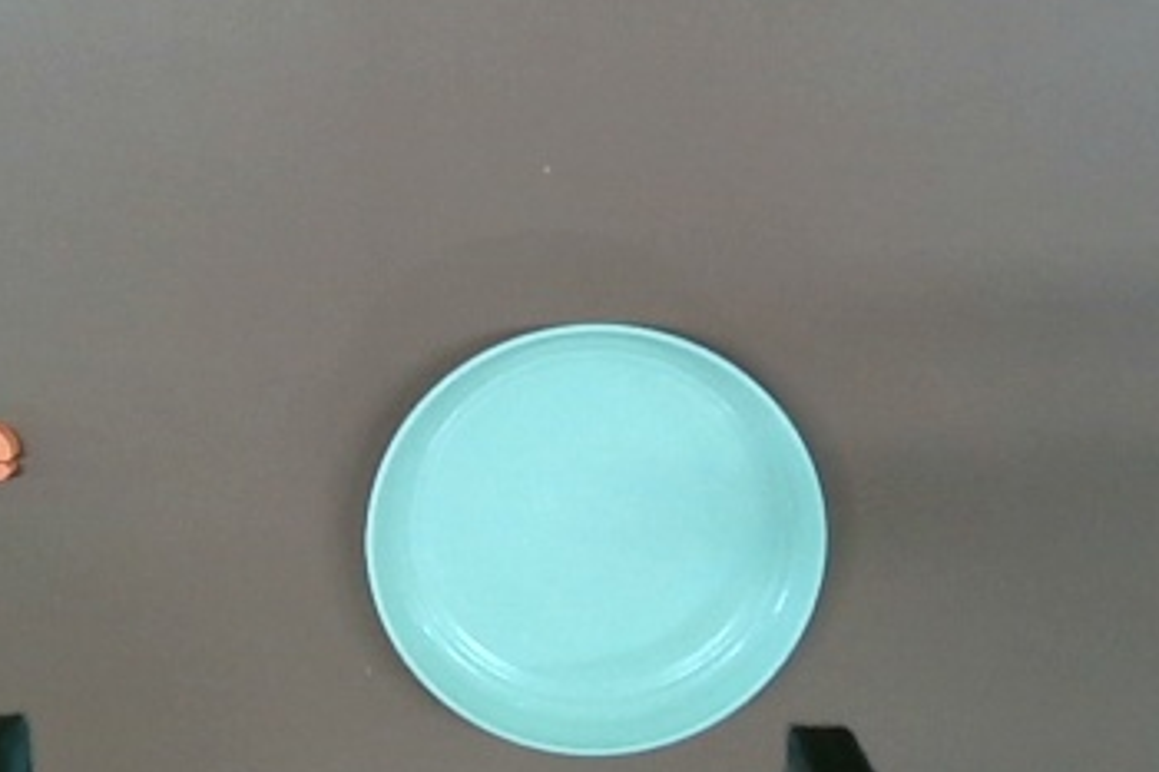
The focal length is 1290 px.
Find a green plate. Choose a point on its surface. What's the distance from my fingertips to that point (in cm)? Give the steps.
Where the fingertips would meet: at (420, 753), depth ≈ 16.4 cm
Green plate: at (597, 535), depth ≈ 57.1 cm
Forward = object depth − fingertip depth = 57.1 − 16.4 = 40.7 cm
Right of the fingertips ≈ 5.2 cm
Down from the fingertips ≈ 5.1 cm
Distance = √(forward² + right² + down²) = √(40.7² + 5.2² + 5.1²) = 41.3 cm
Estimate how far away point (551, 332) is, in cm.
53.1
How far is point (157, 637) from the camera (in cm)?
58.9
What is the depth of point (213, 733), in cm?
59.8
